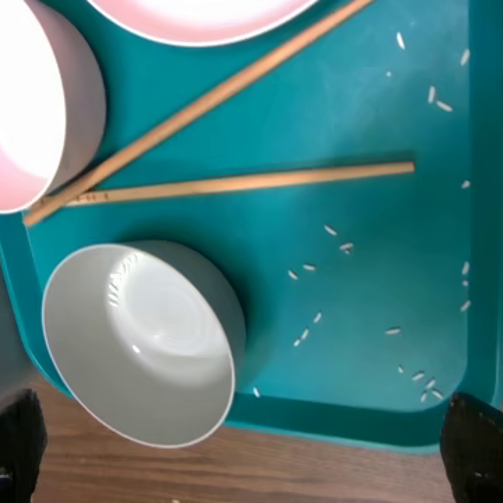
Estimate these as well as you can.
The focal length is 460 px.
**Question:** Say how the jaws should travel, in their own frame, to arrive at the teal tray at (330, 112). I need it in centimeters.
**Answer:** Right by 4.1 cm, up by 4.2 cm and forward by 14.6 cm

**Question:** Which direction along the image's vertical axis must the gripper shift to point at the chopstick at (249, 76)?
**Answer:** Up

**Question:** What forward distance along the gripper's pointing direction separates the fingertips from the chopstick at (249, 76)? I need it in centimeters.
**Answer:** Approximately 15.8 cm

